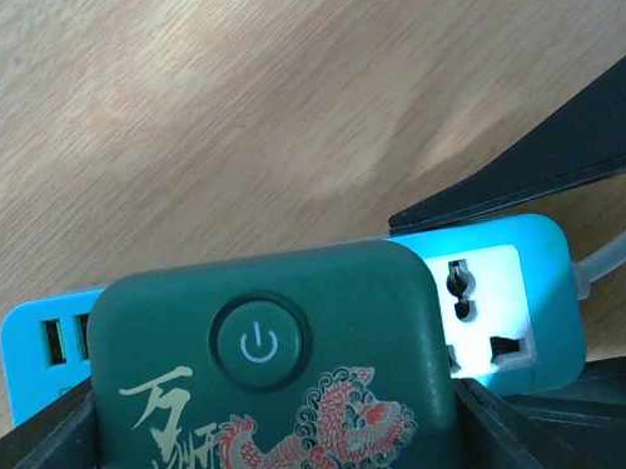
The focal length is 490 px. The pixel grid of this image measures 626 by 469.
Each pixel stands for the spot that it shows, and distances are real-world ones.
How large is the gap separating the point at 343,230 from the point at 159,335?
0.10 metres

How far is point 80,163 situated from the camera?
159 millimetres

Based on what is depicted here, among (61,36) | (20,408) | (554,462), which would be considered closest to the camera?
(554,462)

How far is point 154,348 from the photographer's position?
7.3 centimetres

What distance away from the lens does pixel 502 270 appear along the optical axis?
0.14 metres

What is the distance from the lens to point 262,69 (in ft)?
0.53

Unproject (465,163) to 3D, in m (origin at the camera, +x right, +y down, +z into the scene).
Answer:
(0.051, -0.024, 0.167)

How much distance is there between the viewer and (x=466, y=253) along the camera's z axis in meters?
0.13

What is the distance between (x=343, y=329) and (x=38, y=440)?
0.04m

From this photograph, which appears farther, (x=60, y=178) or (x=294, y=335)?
(x=60, y=178)

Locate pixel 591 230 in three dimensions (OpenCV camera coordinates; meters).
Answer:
(0.094, -0.001, 0.171)

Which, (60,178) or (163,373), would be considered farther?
(60,178)

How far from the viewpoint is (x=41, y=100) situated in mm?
157

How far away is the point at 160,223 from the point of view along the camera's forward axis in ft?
0.53

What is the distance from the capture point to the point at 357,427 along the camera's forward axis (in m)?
0.07

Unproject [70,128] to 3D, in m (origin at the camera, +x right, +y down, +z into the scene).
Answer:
(-0.081, -0.036, 0.158)

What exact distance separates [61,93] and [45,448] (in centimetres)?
13.3

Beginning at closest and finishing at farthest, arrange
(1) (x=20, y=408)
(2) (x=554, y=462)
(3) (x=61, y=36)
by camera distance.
(2) (x=554, y=462), (1) (x=20, y=408), (3) (x=61, y=36)

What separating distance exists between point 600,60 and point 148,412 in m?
0.18

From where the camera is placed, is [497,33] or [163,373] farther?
[497,33]

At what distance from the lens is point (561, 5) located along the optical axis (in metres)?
0.17

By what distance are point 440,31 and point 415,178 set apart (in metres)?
0.05
